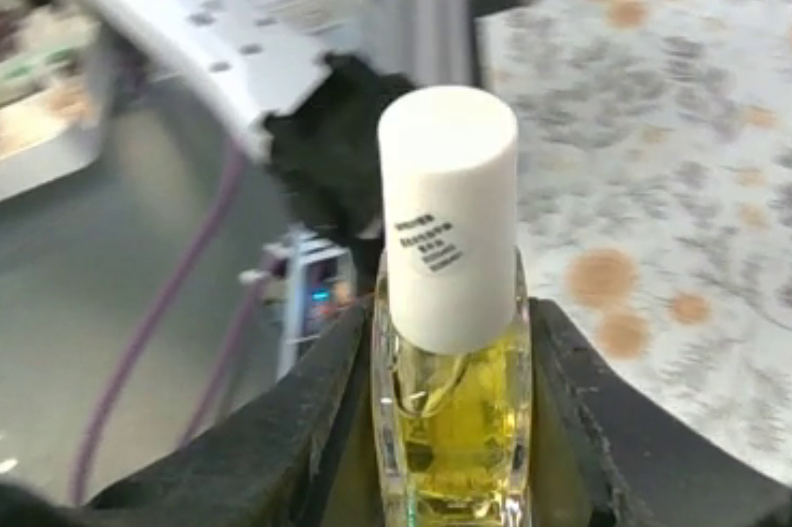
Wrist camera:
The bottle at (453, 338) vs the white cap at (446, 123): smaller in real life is the white cap.
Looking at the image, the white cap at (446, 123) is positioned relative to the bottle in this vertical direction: up.
